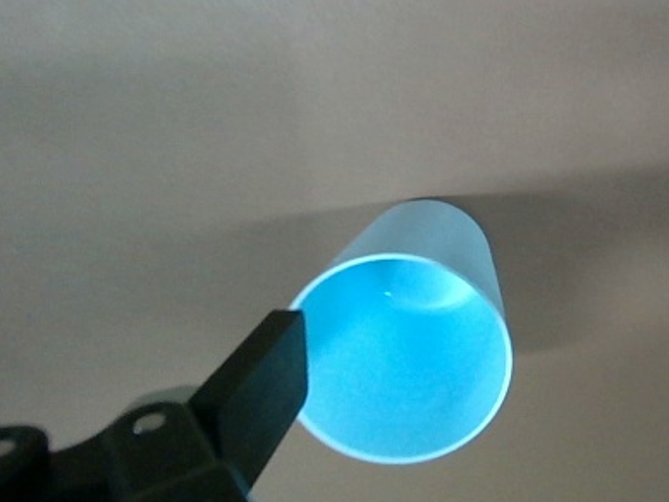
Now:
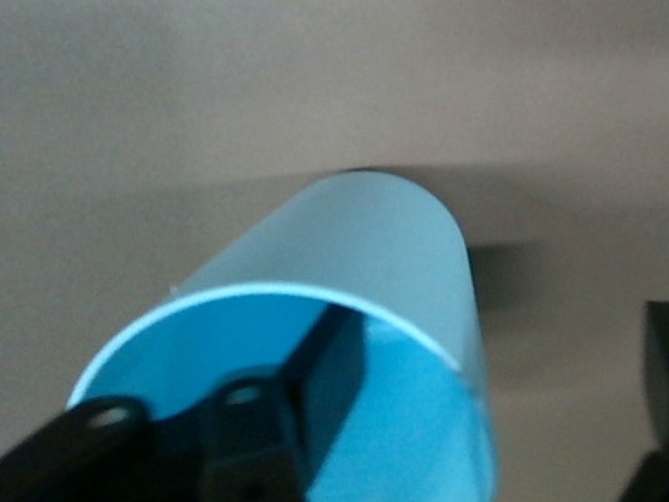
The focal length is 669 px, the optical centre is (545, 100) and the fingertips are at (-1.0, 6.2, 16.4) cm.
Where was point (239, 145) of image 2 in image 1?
[336, 176]
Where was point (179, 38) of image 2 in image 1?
[301, 86]
